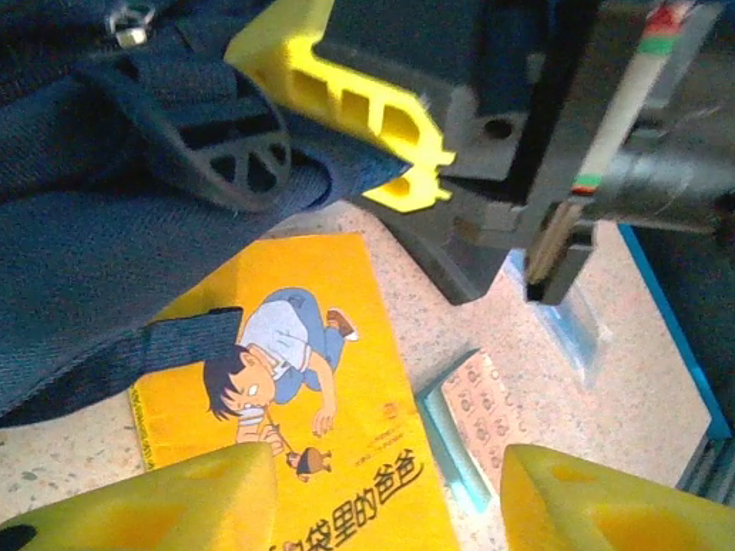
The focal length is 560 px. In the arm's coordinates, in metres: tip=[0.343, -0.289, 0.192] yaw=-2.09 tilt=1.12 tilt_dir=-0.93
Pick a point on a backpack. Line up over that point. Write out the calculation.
Backpack: pixel (106, 161)
Where the gripper would land: (112, 518)
Error right in the image: about -0.052 m
Error up in the image: about 0.052 m
Image right, in the arm's axes = (cos(yaw), sin(yaw)) = (cos(-2.09), sin(-2.09)) = (-0.496, -0.868)
Image up, in the arm's axes = (-sin(yaw), cos(yaw)) = (0.868, -0.496)
Move = error right * image right + error up * image up = -0.052 * (-0.496, -0.868) + 0.052 * (0.868, -0.496) = (0.071, 0.019) m
Goal = tip + move = (0.343, -0.289) + (0.071, 0.019) = (0.414, -0.270) m
Distance to move = sqrt(0.071^2 + 0.019^2) = 0.073 m
Lined up already (within 0.02 m)? 0.073 >= 0.02, so no
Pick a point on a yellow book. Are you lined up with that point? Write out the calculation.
Yellow book: pixel (312, 383)
Where the gripper would land: (112, 518)
Error right in the image: about 0.083 m
Error up in the image: about 0.070 m
Image right, in the arm's axes = (cos(yaw), sin(yaw)) = (cos(-2.09), sin(-2.09)) = (-0.496, -0.868)
Image up, in the arm's axes = (-sin(yaw), cos(yaw)) = (0.868, -0.496)
Move = error right * image right + error up * image up = 0.083 * (-0.496, -0.868) + 0.070 * (0.868, -0.496) = (0.020, -0.107) m
Goal = tip + move = (0.343, -0.289) + (0.020, -0.107) = (0.363, -0.396) m
Distance to move = sqrt(0.020^2 + (-0.107)^2) = 0.109 m
Lined up (within 0.02 m)? 0.109 >= 0.02, so no
